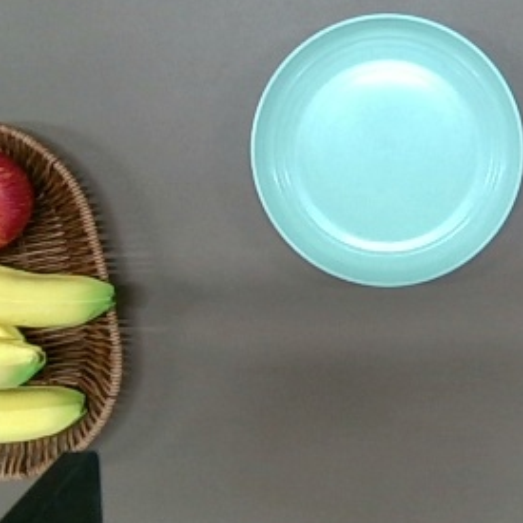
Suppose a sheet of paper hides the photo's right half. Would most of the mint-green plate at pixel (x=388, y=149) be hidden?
yes
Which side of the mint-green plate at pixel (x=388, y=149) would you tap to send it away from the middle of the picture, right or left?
left
